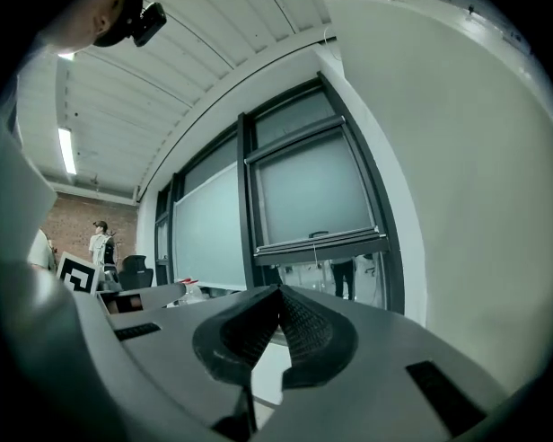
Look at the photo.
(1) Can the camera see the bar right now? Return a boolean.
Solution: true
